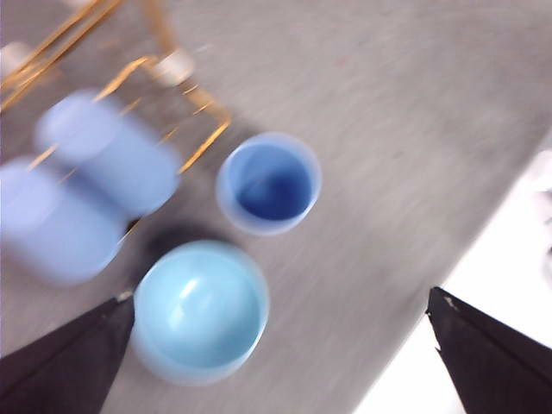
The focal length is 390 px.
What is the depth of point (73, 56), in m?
0.458
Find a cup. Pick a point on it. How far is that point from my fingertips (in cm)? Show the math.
Where the fingertips would meet: at (285, 301), depth: about 12.3 cm
Cup: at (269, 180), depth: about 39.4 cm
Forward = object depth - fingertip depth = 39.4 - 12.3 = 27.1 cm
Right of the fingertips: about -1.4 cm
Down from the fingertips: about -5.7 cm
Straight-line distance = sqrt(forward^2 + right^2 + down^2) = sqrt(27.1^2 + (-1.4)^2 + (-5.7)^2) = 27.7 cm
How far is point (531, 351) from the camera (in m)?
0.082
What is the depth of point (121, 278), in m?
0.415
